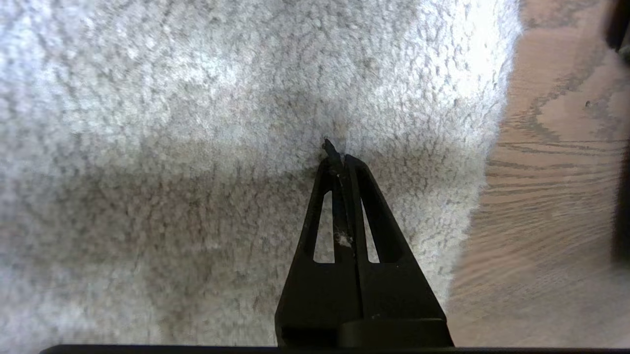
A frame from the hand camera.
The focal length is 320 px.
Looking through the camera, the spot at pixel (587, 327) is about 35.2 centimetres away.
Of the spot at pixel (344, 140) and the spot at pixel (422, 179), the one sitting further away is the spot at pixel (422, 179).
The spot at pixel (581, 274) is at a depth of 31.2 centimetres.
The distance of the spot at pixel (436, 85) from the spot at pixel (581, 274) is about 28.8 centimetres.
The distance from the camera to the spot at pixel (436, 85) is 15.9 centimetres.
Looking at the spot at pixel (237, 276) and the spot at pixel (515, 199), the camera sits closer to the spot at pixel (237, 276).
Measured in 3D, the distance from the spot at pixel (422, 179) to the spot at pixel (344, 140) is 5.5 centimetres.
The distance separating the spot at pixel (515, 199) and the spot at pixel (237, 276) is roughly 19.7 centimetres.
